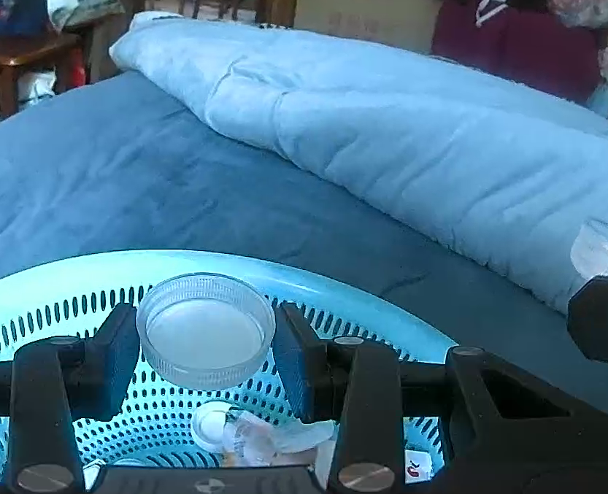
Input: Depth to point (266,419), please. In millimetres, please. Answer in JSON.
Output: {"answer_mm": 376}
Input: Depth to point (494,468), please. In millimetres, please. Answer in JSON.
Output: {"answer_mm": 65}
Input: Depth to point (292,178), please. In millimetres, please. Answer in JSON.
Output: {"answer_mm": 805}
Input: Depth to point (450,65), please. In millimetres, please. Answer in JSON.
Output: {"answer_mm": 912}
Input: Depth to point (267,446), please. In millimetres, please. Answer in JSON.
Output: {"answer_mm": 331}
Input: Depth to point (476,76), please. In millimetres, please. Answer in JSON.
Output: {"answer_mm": 862}
